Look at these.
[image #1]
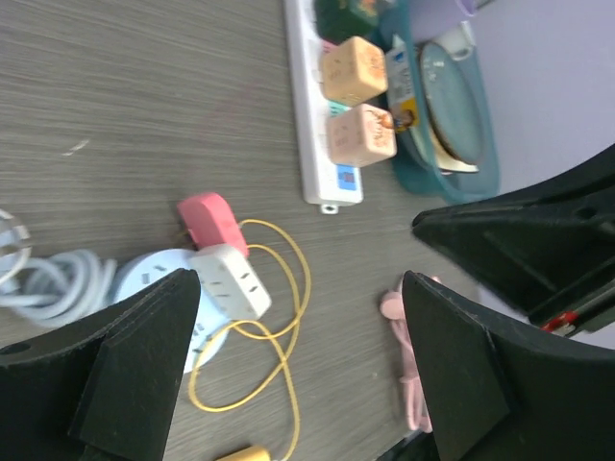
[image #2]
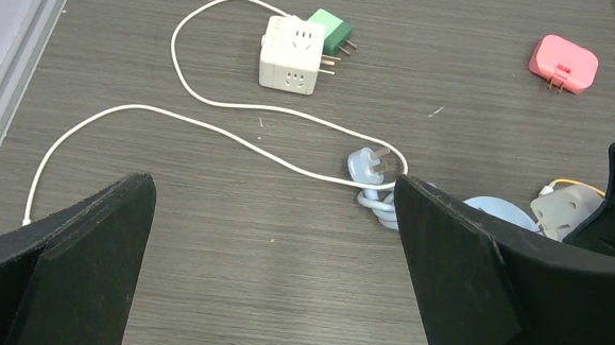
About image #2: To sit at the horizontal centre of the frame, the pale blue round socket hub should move left.
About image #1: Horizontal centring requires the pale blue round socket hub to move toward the right.
